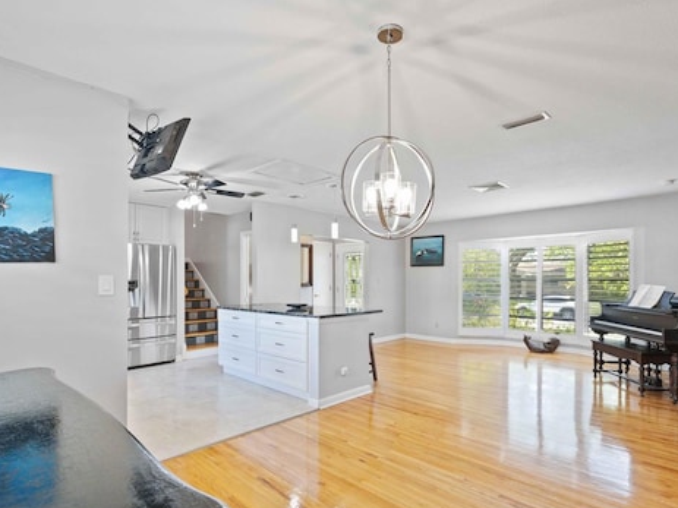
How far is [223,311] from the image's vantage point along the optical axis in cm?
535

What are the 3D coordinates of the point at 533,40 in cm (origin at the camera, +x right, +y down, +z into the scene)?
(98, -107, 211)

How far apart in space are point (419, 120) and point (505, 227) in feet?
16.5

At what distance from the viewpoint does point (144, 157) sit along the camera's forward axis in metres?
2.90

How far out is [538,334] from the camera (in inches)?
278

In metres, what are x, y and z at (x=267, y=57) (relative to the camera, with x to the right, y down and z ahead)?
(-0.39, -1.07, 2.33)

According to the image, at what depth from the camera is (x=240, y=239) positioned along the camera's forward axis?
737 centimetres

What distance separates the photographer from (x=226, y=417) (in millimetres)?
3678

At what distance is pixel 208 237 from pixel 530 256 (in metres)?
6.11

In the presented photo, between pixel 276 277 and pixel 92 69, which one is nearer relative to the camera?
pixel 92 69

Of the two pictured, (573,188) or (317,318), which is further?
(573,188)

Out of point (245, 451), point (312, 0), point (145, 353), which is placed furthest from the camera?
point (145, 353)

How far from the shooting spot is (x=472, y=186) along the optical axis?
5244 millimetres

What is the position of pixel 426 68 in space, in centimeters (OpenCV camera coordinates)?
(50, -105, 239)

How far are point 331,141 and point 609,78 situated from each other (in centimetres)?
204

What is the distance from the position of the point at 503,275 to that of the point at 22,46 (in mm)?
7241

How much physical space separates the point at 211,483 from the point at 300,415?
1.33 meters

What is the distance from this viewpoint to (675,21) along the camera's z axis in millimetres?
1933

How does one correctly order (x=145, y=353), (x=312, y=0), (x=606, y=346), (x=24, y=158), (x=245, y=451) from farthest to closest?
(x=145, y=353), (x=606, y=346), (x=245, y=451), (x=24, y=158), (x=312, y=0)

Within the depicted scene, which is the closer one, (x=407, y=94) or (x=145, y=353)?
(x=407, y=94)

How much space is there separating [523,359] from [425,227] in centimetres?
347

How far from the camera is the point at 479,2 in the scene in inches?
72.2

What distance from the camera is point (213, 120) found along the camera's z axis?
3.23 metres
